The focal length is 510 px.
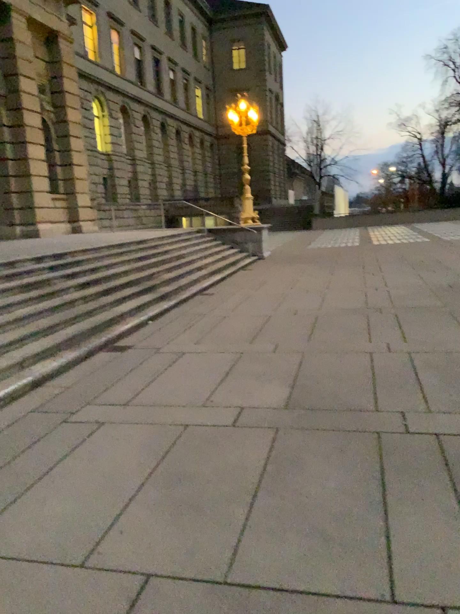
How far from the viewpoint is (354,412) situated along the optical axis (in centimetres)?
412

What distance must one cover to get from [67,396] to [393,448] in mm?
3031

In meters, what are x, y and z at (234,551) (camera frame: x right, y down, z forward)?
(0.03, 1.25, 2.54)

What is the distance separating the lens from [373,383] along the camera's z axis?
472 centimetres

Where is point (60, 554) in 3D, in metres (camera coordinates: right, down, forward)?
(-0.86, 1.30, 2.61)

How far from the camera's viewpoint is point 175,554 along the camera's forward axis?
255 centimetres

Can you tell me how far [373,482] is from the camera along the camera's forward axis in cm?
309

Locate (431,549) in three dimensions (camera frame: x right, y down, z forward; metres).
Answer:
(0.98, 1.20, 2.46)

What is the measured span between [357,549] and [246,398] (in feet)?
7.27

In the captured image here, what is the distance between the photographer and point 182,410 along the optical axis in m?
4.44

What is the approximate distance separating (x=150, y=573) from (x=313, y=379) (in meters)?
2.88

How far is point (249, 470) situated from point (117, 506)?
86 cm

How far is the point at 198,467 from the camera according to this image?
3.41m

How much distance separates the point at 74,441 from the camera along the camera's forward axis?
3.96 m

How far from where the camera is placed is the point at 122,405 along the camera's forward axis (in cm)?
461

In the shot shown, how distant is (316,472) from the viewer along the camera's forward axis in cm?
325
